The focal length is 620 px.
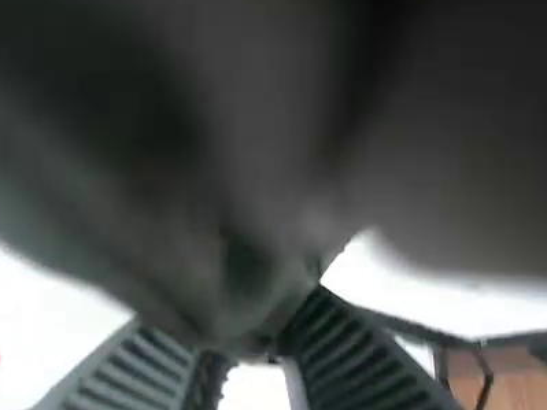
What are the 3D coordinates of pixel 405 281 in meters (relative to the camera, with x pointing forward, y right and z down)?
(0.184, 0.039, 0.023)

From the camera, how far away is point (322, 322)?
11.0cm

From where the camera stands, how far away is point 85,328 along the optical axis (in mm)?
233

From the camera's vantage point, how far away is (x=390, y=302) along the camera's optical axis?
7.74 inches

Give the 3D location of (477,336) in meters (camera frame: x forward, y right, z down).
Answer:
(0.217, 0.070, 0.045)

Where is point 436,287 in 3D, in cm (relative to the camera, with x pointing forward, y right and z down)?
(18.5, 4.8, 2.4)

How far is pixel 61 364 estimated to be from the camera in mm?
273

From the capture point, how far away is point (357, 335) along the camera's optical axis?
10.5 centimetres

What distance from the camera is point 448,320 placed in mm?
206

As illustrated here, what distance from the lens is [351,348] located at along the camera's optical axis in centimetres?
10.3

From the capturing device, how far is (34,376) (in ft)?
0.961

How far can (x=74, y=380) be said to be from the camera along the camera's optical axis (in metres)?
0.091
